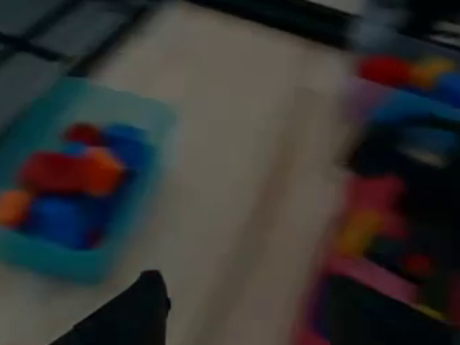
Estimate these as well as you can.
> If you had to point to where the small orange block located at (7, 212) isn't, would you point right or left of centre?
right
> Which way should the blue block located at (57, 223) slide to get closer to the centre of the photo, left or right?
right
